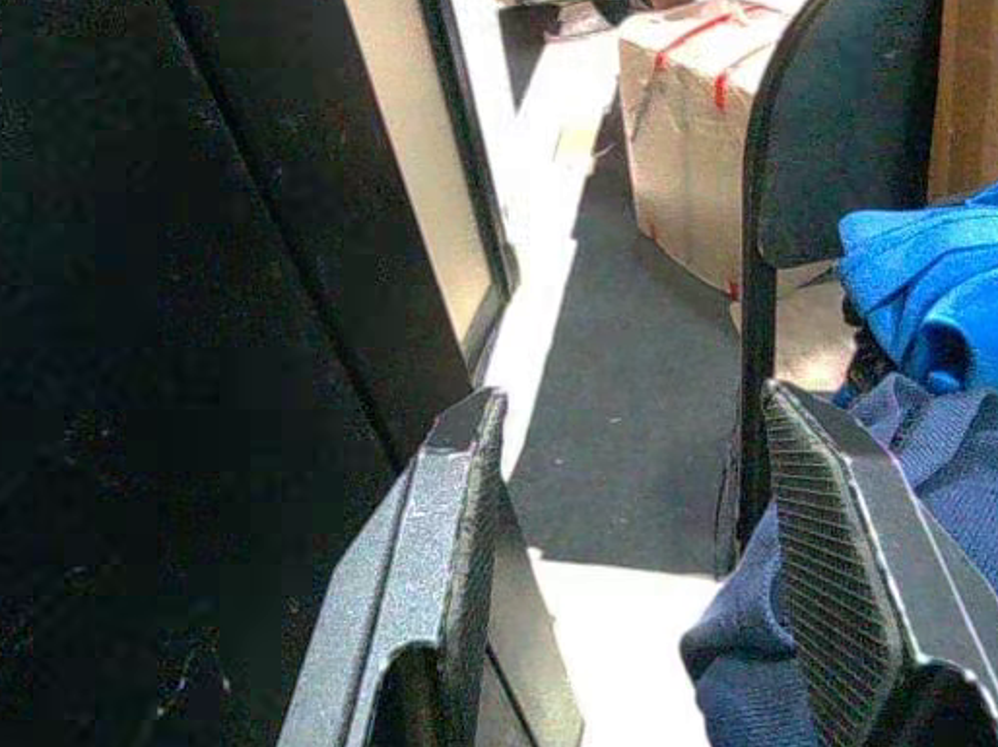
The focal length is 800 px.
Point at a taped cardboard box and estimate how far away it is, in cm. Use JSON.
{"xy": [692, 59], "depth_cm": 100.2}
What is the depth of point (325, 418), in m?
0.271
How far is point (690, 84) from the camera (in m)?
1.010
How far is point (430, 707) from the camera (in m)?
0.072
